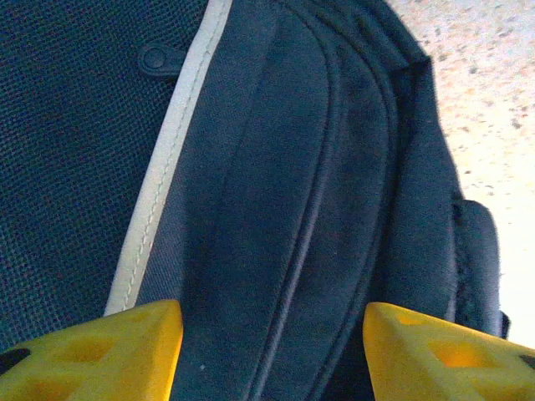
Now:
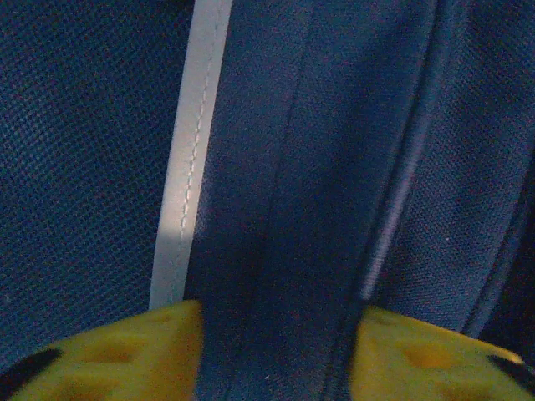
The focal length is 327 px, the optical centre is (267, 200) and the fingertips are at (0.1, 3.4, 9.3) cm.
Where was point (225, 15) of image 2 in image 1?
[196, 92]
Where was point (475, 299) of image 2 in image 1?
[350, 300]
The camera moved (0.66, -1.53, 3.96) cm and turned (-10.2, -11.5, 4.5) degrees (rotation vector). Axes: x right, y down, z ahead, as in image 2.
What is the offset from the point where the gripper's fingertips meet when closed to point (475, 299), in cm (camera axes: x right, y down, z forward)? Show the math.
Match in image 1: (350, 300)
Lens distortion: small
With the camera's turn undone = (350, 300) rotated by (10.2, 11.5, -4.5) degrees = (426, 234)
Disparity in y = 234 − 299 = -65 px
Pixels from centre = 234 − 200 = 34 px
Depth = (focal length × move down − pixels from centre × move ahead) ÷ disparity = (327 × (-1.53) − 34 × 3.96) ÷ (-65) = (-500.31 − 134.64) ÷ (-65) = -634.95 ÷ (-65) = 9.8 cm
Right of the camera = (x − centre x) × depth ÷ focal length = (475 − 267) × 9.8 ÷ 327 = 6.2 cm
Down from the camera = (y − centre y) × depth ÷ focal length = (299 − 200) × 9.8 ÷ 327 = 3.0 cm
Offset = (right, down, depth) − fingertips = (6.2, 3.0, 9.8) − (0.1, 3.4, 9.3) = (6.1, -0.4, 0.5) cm
Between the fingers? no
